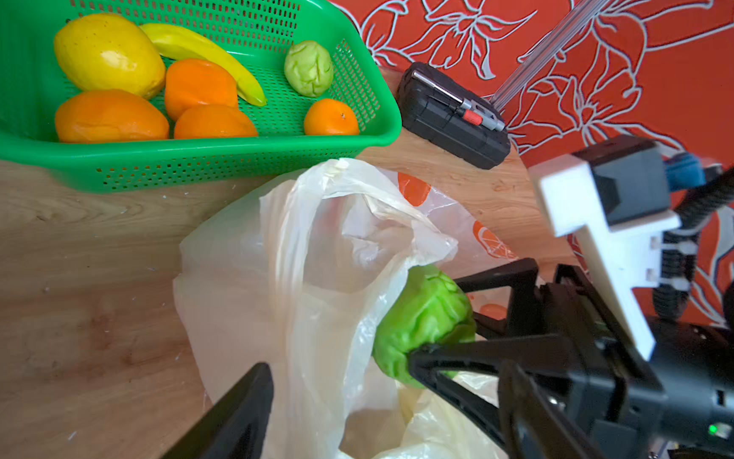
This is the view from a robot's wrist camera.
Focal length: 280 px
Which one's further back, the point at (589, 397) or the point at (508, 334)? point at (508, 334)
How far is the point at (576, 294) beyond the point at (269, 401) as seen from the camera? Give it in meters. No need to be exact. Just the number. 0.06
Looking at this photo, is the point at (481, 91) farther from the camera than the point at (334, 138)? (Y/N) Y
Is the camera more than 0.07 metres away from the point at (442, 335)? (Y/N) Y
